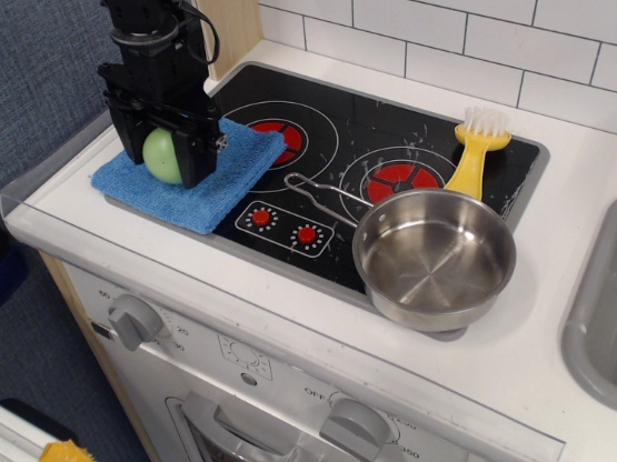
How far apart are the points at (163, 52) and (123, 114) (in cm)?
6.7
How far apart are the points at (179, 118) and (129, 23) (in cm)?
7.1
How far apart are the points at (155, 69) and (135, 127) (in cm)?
7.1
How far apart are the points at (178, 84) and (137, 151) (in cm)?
7.3
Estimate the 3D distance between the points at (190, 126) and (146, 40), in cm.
6.1
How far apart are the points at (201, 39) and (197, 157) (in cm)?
7.5
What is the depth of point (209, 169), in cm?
46.8
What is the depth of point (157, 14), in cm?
39.0
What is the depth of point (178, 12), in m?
0.421
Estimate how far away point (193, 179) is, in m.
0.450
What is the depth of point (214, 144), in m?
0.426
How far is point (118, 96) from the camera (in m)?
0.453
